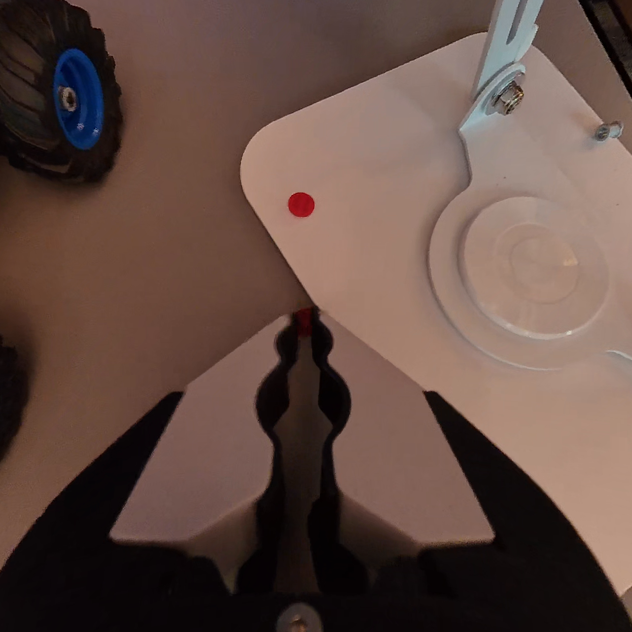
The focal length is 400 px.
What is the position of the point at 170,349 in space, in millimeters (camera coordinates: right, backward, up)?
(-56, -150, -14)

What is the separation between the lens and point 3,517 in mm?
124

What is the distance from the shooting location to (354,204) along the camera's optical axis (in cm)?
17.6

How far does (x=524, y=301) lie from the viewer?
0.159 m

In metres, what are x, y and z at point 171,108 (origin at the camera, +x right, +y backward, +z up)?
(-0.065, -0.186, 0.091)

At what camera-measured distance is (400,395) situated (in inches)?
3.68

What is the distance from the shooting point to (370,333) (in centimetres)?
15.7

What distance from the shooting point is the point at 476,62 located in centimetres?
20.8

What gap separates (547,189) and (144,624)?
0.680 ft

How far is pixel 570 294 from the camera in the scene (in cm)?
16.2

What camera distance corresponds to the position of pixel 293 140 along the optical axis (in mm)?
183

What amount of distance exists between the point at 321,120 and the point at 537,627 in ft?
0.625

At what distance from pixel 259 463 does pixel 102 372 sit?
9.9 cm

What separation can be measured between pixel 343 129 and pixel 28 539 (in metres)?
0.184

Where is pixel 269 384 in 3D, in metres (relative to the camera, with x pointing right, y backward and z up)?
(-0.012, -0.097, -0.017)

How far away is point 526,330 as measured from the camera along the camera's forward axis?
0.155m

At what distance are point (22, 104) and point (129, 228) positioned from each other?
49mm

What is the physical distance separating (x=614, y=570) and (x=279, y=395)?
0.457 ft
